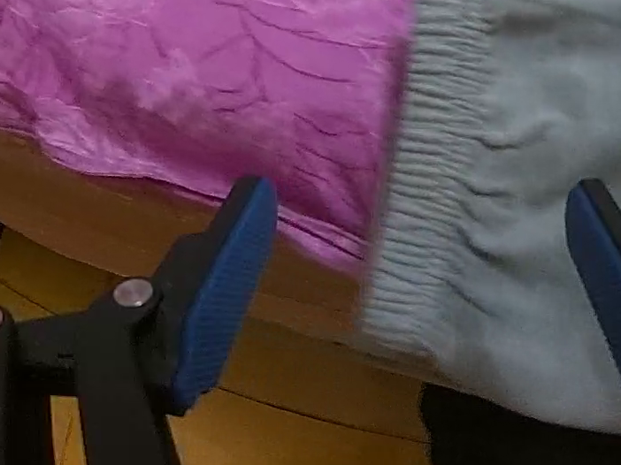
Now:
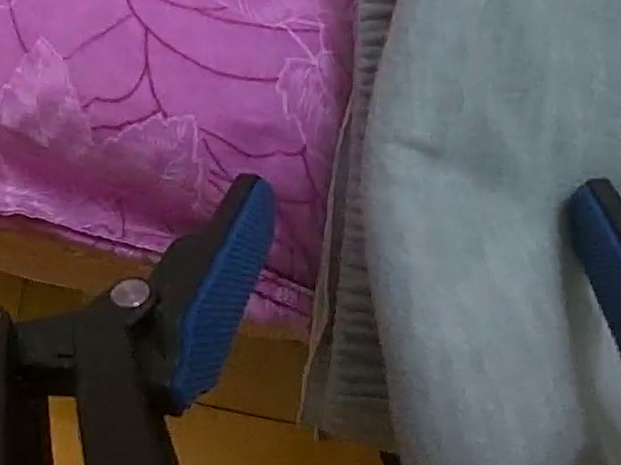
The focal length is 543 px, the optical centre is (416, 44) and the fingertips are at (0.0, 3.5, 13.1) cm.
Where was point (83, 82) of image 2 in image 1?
[207, 78]
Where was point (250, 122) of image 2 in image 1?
[328, 109]
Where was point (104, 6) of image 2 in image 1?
[224, 27]
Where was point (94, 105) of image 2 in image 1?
[215, 94]
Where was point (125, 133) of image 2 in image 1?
[237, 113]
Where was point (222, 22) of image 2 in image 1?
[312, 40]
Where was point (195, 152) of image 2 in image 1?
[287, 129]
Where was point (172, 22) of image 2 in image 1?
[275, 39]
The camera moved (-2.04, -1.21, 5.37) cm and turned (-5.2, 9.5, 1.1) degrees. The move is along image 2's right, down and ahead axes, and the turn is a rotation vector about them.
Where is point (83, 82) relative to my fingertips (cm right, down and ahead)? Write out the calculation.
Same point in image 1: (207, 78)
Lens distortion: large, but it mostly cancels out here
Corrected for the turn = (207, 78) rotated by (5.2, -9.5, -1.1) degrees = (96, 35)
Disparity in y = 35 − 82 = -47 px
Pixels from centre = 35 − 44 = -9 px
Depth = (focal length × move down − pixels from centre × move ahead) / disparity = (543 × (-1.21) − (-9) × 5.37) / (-47) = (-657.03 − (-48.33)) / (-47) = -608.7 / (-47) = 13.0 cm
Right of the camera ≈ -9.2 cm
Down from the camera ≈ 1.1 cm
From the fingertips = (right, down, depth) − fingertips = (-9.2, 1.1, 13.0) − (0.0, 3.5, 13.1) = (-9.2, -2.4, -0.1) cm
Would closing now pinch that exact spot? no
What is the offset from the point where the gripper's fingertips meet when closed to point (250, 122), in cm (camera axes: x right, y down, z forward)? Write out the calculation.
Same point in image 1: (328, 109)
Lens distortion: small
Corrected for the turn = (328, 109) rotated by (5.2, -9.5, -1.1) degrees = (234, 64)
Disparity in y = 64 − 122 = -58 px
Pixels from centre = 64 − 44 = 20 px
Depth = (focal length × move down − pixels from centre × move ahead) / disparity = (543 × (-1.21) − 20 × 5.37) / (-58) = (-657.03 − 107.4) / (-58) = -764.43 / (-58) = 13.2 cm
Right of the camera ≈ -4.2 cm
Down from the camera ≈ 2.0 cm
From the fingertips = (right, down, depth) − fingertips = (-4.2, 2.0, 13.2) − (0.0, 3.5, 13.1) = (-4.2, -1.5, 0.1) cm
Would closing now pinch that exact spot? maybe
